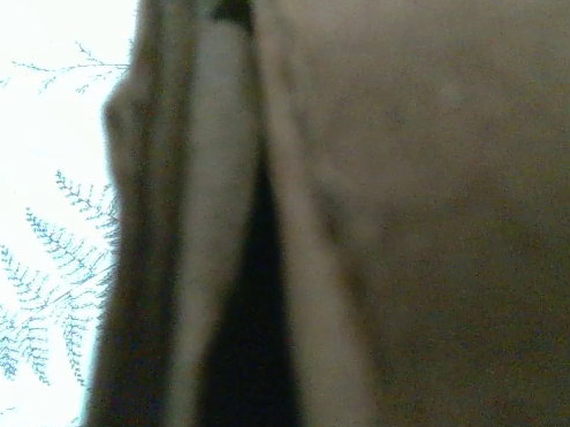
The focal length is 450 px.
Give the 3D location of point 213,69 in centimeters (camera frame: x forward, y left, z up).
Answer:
(20.4, 3.2, 6.6)

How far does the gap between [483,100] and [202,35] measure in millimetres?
131

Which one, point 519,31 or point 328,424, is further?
point 519,31

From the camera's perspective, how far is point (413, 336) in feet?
0.534

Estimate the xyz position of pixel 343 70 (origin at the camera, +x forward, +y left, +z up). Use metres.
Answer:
(0.195, -0.026, 0.063)

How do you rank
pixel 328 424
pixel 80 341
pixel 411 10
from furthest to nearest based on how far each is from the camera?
pixel 411 10 → pixel 80 341 → pixel 328 424

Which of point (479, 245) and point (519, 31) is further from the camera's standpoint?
point (519, 31)

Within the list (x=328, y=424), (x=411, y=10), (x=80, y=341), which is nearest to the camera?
(x=328, y=424)

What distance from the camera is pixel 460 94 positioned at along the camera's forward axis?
18.5 centimetres

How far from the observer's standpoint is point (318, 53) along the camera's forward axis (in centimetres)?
19.9

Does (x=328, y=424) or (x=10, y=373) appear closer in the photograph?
(x=328, y=424)

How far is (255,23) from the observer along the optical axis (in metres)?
0.208

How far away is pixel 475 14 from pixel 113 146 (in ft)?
0.565

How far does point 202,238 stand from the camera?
7.20 inches

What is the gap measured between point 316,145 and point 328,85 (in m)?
0.029

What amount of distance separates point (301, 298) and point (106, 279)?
0.258 feet

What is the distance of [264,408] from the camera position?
0.161 metres

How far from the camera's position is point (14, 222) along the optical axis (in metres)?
0.195

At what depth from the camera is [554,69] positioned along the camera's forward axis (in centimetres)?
18.3

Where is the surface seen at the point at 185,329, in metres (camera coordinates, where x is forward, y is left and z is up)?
(0.174, 0.037, -0.044)

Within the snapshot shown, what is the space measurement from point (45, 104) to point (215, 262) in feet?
0.368

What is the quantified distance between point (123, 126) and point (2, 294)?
0.084 meters

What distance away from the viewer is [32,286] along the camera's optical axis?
0.612 ft
